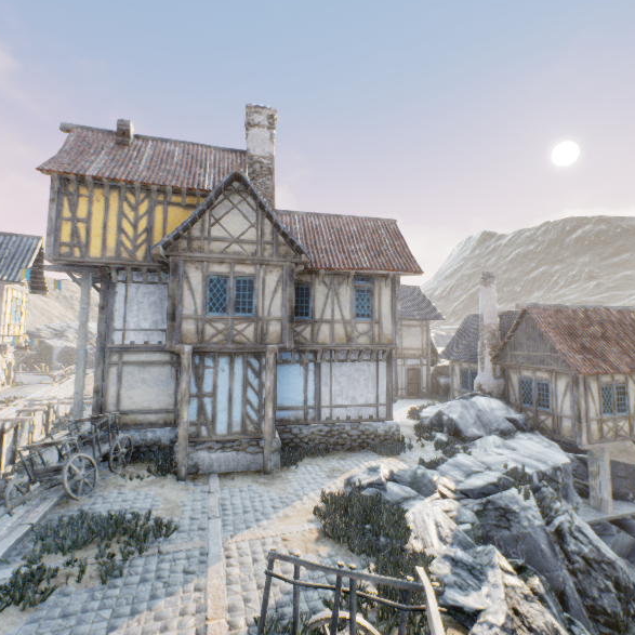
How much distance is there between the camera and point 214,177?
1377cm

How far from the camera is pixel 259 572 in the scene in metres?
6.62

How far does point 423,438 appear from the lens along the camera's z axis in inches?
598

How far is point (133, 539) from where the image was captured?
7.24 meters

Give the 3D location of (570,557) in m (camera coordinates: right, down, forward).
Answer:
(6.20, 5.86, 8.70)

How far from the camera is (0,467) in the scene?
17.8 m

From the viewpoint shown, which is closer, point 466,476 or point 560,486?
point 466,476

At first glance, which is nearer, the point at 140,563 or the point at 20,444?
the point at 140,563

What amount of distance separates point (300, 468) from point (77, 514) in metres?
6.16

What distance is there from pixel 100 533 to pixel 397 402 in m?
19.1

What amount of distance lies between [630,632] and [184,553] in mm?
11380

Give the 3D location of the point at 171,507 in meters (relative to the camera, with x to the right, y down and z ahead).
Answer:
(-3.75, 4.86, 9.04)

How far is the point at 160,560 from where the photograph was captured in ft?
22.8

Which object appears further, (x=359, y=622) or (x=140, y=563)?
(x=140, y=563)

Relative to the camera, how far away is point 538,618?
537cm

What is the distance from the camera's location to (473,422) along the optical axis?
49.4 feet

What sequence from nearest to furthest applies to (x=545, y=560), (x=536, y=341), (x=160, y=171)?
(x=545, y=560)
(x=160, y=171)
(x=536, y=341)

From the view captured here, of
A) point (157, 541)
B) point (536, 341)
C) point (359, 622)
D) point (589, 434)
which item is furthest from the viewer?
point (536, 341)

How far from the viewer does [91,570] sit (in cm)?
664

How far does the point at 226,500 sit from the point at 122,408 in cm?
590

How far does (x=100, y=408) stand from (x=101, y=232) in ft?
20.9

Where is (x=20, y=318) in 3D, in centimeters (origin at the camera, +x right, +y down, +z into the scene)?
(-1705, 3, 1981)

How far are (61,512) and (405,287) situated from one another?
25.9m
